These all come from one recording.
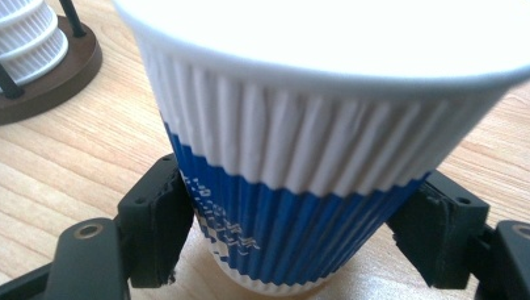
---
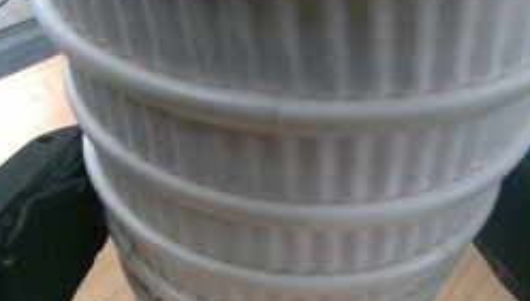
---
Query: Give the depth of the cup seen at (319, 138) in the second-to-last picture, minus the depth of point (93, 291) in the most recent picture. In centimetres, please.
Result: -21.6 centimetres.
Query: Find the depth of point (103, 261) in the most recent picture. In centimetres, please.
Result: About 26.5 centimetres.
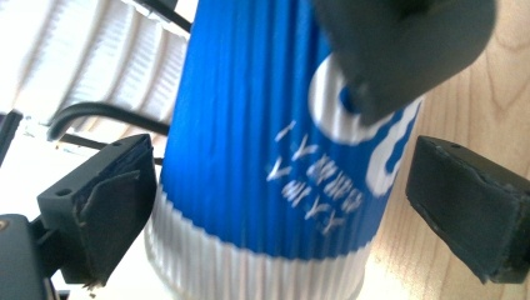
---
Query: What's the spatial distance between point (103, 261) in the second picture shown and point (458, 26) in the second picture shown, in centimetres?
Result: About 26.3 centimetres.
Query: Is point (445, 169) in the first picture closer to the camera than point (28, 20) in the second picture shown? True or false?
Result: True.
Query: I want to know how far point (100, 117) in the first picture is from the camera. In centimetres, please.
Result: About 15.8 centimetres.
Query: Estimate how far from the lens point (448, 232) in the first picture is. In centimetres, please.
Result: About 6.8 centimetres.
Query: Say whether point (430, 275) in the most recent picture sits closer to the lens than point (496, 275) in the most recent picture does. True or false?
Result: False.
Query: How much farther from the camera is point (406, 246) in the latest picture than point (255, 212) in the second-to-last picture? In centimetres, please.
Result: 7.4 centimetres.
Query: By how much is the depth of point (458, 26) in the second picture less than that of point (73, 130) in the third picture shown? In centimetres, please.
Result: 10.2 centimetres.
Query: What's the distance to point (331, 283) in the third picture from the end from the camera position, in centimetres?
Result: About 11.0 centimetres.
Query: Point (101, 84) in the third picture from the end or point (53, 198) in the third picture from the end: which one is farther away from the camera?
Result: Point (101, 84) in the third picture from the end.
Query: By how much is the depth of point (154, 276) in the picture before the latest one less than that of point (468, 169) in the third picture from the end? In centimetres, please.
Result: 8.5 centimetres.
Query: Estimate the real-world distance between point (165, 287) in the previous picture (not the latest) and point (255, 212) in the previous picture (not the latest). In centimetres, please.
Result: About 2.7 centimetres.
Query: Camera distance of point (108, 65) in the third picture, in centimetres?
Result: About 12.2 centimetres.
